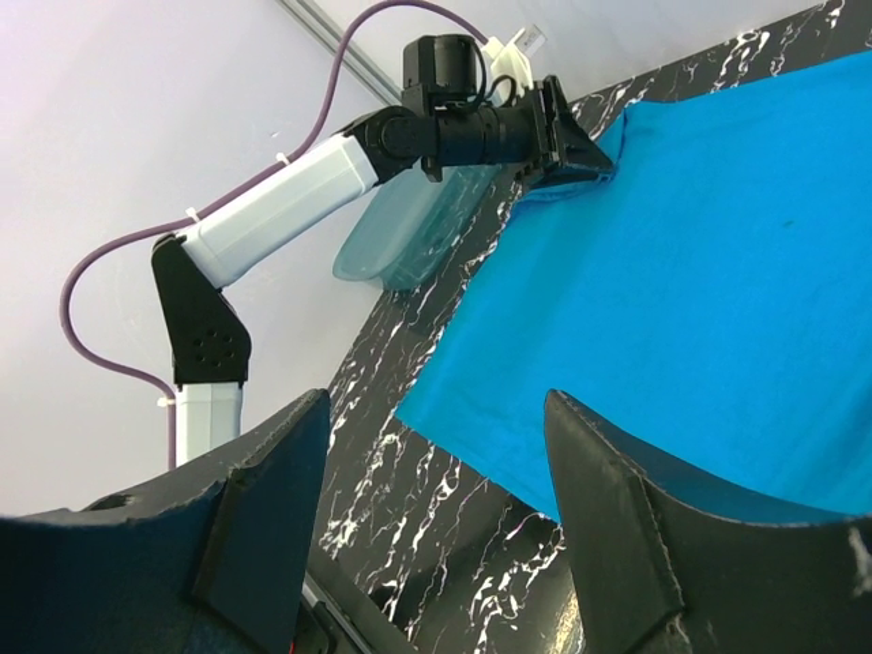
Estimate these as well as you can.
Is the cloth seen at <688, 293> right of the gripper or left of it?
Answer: right
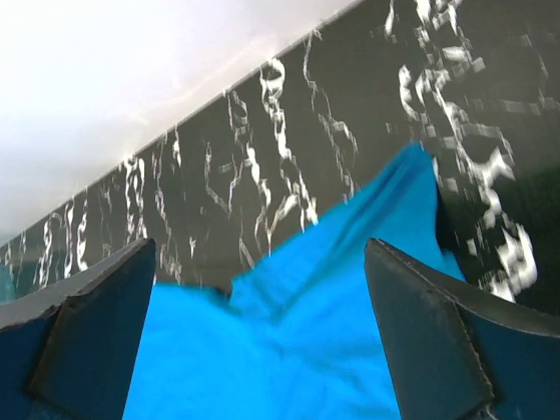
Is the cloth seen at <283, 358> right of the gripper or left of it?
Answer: right
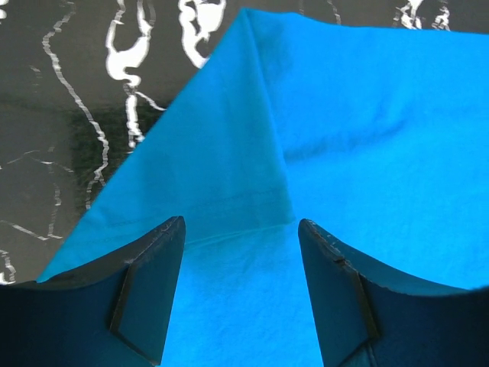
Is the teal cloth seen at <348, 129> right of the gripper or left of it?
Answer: right
